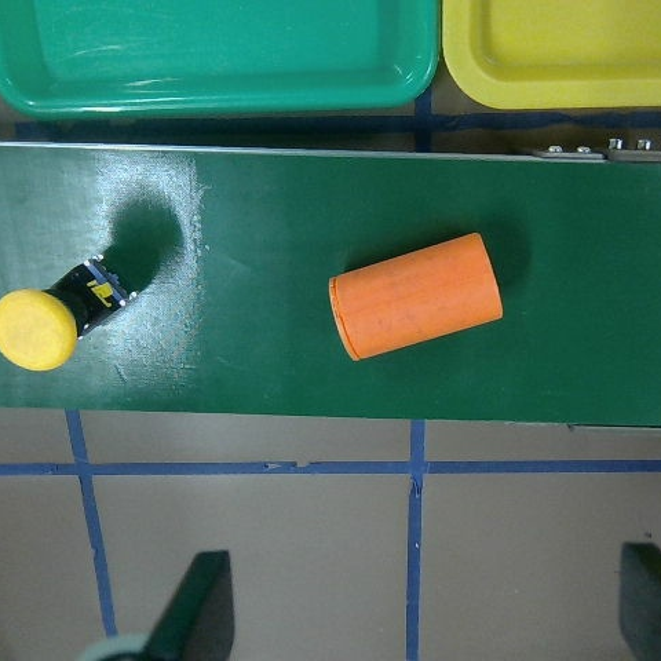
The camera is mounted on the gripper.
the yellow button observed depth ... 29.7 centimeters.
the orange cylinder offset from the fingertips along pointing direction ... 16.9 centimeters.
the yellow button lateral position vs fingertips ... Left 17.0 centimeters.
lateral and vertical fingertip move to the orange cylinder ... Right 1.6 centimeters / up 5.9 centimeters.
